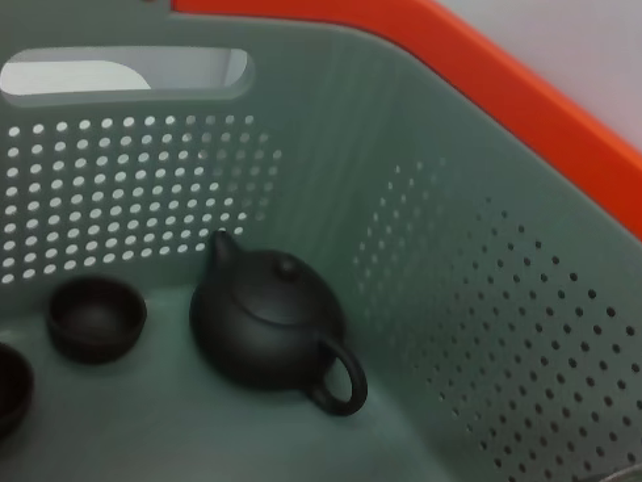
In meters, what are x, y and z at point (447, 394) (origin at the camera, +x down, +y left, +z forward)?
(0.075, -0.062, 0.396)

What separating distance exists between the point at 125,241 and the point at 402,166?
0.470 feet

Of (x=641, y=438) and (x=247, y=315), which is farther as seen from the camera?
(x=247, y=315)

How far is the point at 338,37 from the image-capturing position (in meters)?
0.367

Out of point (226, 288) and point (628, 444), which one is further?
point (226, 288)

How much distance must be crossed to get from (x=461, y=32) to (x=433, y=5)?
20mm

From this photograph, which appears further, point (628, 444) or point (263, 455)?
point (263, 455)

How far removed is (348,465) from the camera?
388 mm

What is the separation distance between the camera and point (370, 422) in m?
0.413

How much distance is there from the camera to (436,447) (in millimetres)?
405

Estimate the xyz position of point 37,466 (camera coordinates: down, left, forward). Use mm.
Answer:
(96, 121, 339)

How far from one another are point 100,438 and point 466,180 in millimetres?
201

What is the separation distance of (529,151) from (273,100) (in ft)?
0.403

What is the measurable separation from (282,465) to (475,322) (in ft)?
0.368

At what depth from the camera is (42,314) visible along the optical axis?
0.396 meters

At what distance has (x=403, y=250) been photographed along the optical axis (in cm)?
40.0

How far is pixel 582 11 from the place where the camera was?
339 mm

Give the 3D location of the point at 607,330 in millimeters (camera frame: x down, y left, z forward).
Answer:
(35, -111, 318)

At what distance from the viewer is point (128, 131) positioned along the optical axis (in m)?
0.354

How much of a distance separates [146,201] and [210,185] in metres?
0.034

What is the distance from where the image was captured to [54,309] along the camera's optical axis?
0.384 m
